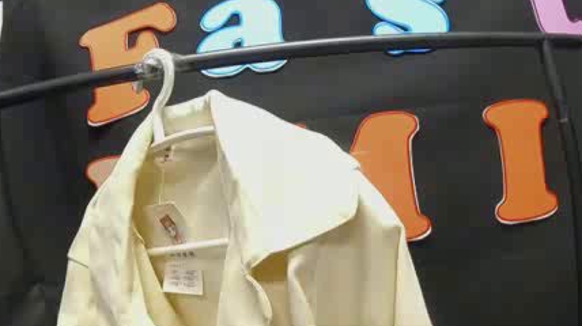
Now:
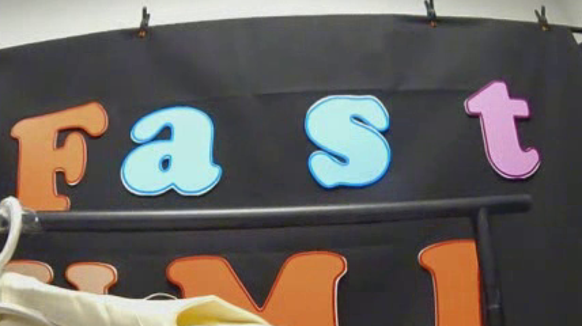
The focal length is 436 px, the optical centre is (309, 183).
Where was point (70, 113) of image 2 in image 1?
[136, 16]
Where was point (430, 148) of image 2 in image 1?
[485, 18]
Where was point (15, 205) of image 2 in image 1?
[161, 55]
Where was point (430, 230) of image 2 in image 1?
[491, 88]
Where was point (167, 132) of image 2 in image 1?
[236, 18]
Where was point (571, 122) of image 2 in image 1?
out of view
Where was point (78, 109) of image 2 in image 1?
[144, 11]
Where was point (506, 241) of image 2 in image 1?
[562, 105]
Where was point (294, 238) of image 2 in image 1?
[366, 101]
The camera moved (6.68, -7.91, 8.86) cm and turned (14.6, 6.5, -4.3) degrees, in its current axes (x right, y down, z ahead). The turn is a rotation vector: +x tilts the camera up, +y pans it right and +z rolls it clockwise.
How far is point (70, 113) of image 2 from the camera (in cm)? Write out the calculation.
Same point in image 1: (136, 16)
Lens distortion: too large to triangulate
Estimated depth ≈ 102.6 cm
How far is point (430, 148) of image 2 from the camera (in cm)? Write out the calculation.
Same point in image 1: (485, 18)
Lens distortion: too large to triangulate
Estimated depth ≈ 104.6 cm
